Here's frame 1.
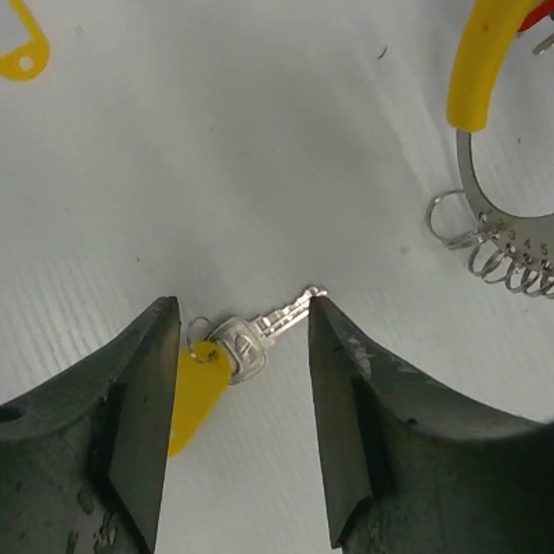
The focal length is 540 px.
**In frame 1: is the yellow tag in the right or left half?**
left

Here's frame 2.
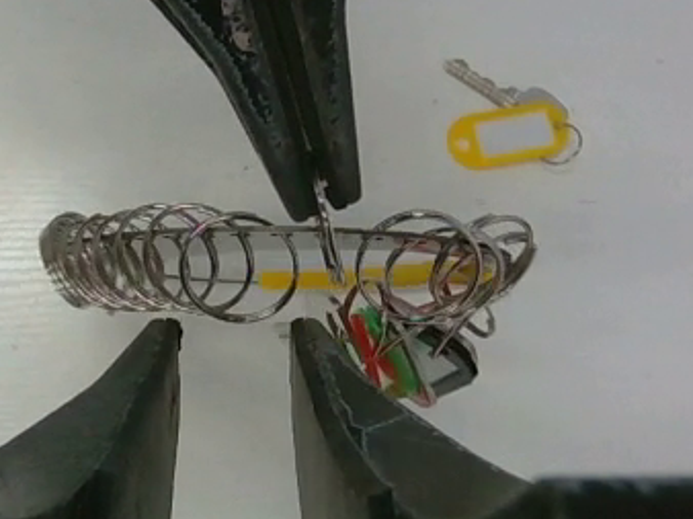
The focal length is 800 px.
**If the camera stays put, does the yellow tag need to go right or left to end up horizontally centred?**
left

